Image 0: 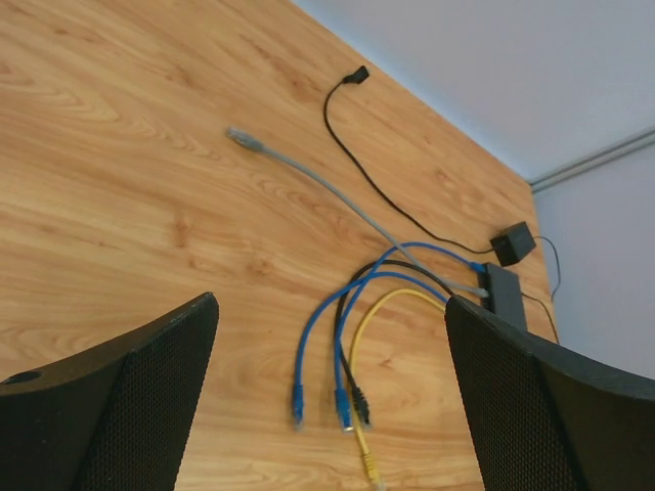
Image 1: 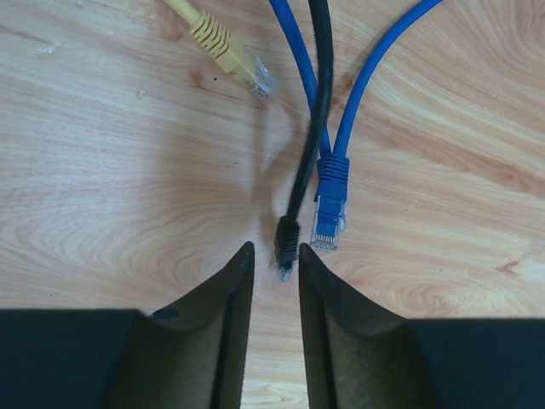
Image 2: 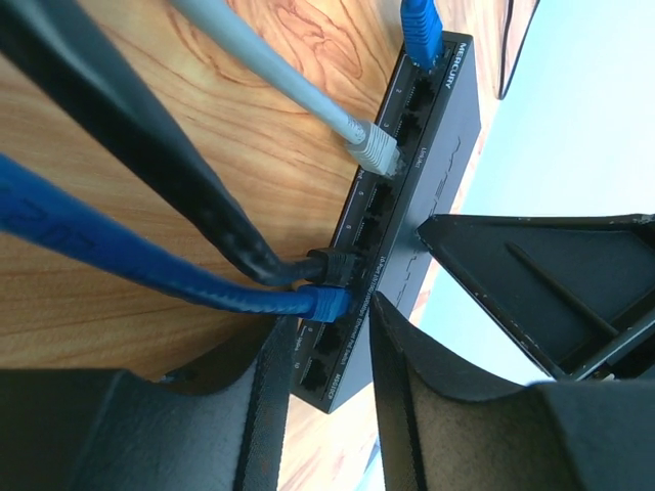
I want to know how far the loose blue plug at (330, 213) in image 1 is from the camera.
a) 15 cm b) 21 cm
a)
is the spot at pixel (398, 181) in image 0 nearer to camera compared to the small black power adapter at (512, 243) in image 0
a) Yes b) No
a)
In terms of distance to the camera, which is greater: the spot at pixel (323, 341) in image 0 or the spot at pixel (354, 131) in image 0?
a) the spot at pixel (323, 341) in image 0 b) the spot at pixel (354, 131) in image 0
b)
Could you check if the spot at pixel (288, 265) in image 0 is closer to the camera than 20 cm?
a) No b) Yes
a)
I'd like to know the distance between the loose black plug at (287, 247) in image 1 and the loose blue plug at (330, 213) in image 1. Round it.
4 cm.
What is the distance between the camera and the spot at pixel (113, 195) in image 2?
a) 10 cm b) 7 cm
b)
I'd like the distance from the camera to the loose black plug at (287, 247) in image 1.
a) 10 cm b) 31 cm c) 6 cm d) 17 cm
d)
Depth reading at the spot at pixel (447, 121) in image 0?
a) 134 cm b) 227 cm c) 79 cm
c)
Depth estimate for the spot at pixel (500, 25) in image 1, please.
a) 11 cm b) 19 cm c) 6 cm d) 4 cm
b)
